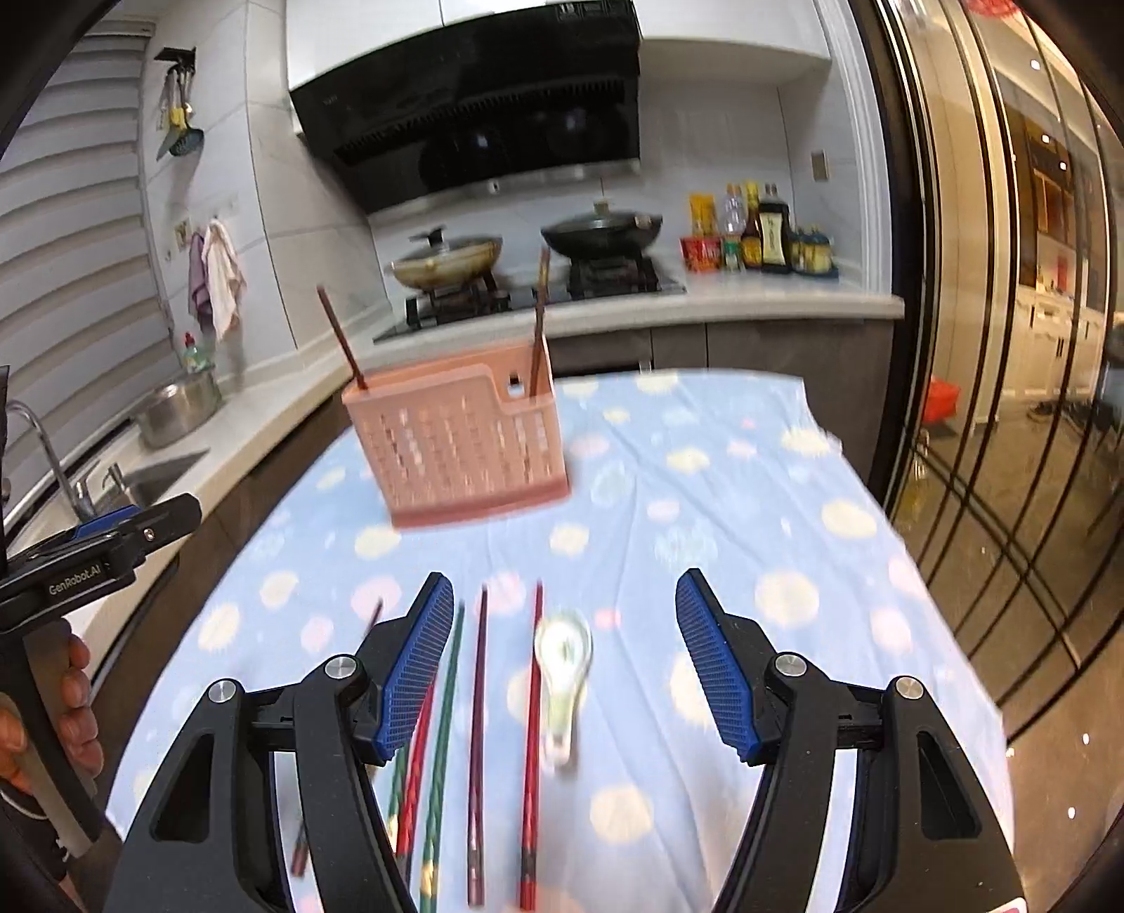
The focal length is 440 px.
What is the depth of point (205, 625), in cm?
31.5
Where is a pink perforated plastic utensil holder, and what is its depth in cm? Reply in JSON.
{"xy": [454, 439], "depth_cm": 37.3}
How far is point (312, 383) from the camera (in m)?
0.78
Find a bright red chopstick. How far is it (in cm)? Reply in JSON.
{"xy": [407, 819], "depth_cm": 17.7}
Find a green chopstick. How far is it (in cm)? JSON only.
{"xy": [447, 724], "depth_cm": 23.6}
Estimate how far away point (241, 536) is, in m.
0.55
